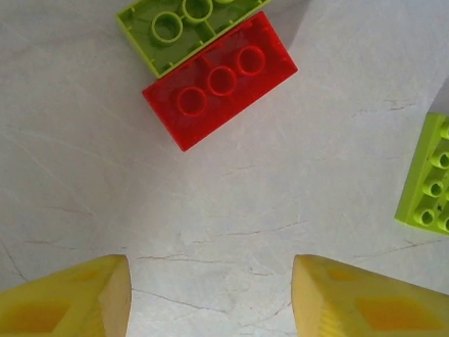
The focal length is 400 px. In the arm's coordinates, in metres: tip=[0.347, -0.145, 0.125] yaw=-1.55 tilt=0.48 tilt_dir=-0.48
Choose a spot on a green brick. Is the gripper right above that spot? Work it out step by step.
Green brick: at (191, 9)
Going straight down, the gripper lands at: (156, 191)
Offset right in the picture ≈ 0.014 m
Offset up in the picture ≈ 0.083 m
Picture right, in the arm's axes = (cos(yaw), sin(yaw)) = (cos(-1.55), sin(-1.55)) = (0.021, -1.000)
Picture up, in the arm's axes = (-sin(yaw), cos(yaw)) = (1.000, 0.021)
Move = offset right * picture right + offset up * picture up = 0.014 * (0.021, -1.000) + 0.083 * (1.000, 0.021) = (0.083, -0.012) m
Goal = tip + move = (0.347, -0.145) + (0.083, -0.012) = (0.430, -0.157) m
Length of the move = sqrt(0.083^2 + (-0.012)^2) = 0.084 m
Lined up (within 0.02 m)? 0.084 >= 0.02, so no
